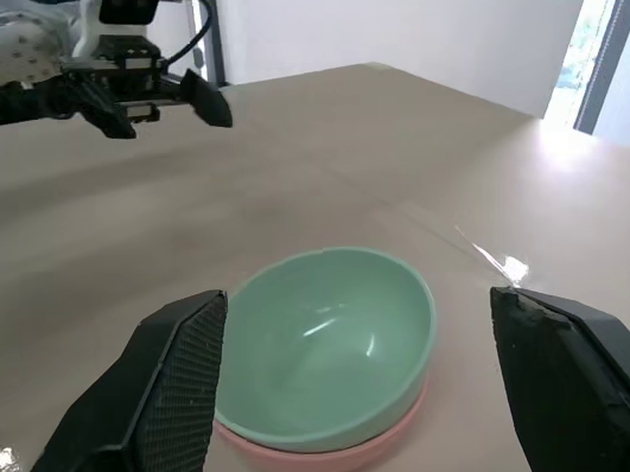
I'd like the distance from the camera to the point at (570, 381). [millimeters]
68
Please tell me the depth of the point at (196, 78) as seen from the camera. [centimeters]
39.7
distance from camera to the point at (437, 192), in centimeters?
54.2
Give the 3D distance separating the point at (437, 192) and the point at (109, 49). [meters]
0.361
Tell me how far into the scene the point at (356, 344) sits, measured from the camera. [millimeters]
313
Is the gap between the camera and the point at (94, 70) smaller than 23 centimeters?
No
